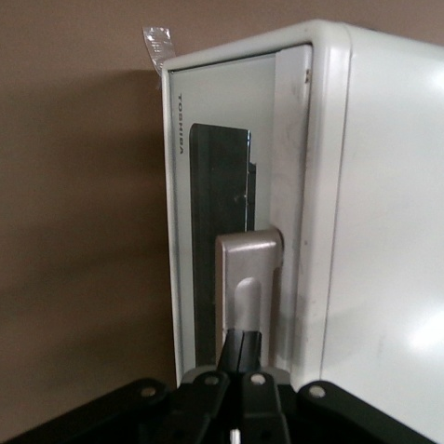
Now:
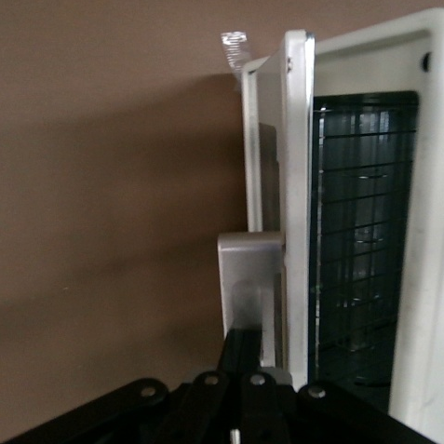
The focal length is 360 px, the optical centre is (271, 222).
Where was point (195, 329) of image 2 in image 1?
[111, 337]
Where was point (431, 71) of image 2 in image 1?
[312, 82]
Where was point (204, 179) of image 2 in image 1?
[122, 179]
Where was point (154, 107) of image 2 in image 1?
[64, 100]
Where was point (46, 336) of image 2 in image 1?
out of view
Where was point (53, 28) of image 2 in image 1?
out of view
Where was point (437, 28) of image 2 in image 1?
[318, 40]
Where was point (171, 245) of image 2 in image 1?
[84, 247]
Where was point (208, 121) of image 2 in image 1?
[127, 119]
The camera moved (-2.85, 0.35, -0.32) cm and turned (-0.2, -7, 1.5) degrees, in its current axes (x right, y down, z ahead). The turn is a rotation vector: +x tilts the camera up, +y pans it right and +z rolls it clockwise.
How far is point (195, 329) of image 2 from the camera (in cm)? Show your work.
In image 1: (111, 337)
Lens distortion: small
Corrected for the turn = (111, 337) rotated by (0.2, 7, -1.5) degrees = (164, 334)
Parallax in x = 164 − 195 = -31 px
Pixels from centre = 164 − 271 = -107 px
Depth = (focal length × move right − pixels from centre × move ahead) / parallax = (360 × (-2.85) − (-107) × (-0.32)) / (-31) = (-1026 − 34.24) / (-31) = -1060.24 / (-31) = 34.2 cm
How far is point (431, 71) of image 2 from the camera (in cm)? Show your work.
In image 1: (312, 82)
Lens distortion: small
Corrected for the turn = (312, 82) rotated by (0.2, 7, -1.5) degrees = (354, 76)
Parallax in x = 354 − 431 = -77 px
Pixels from centre = 354 − 271 = 83 px
Depth = (focal length × move right − pixels from centre × move ahead) / parallax = (360 × (-2.85) − 83 × (-0.32)) / (-77) = (-1026 − (-26.56)) / (-77) = -999.44 / (-77) = 13.0 cm
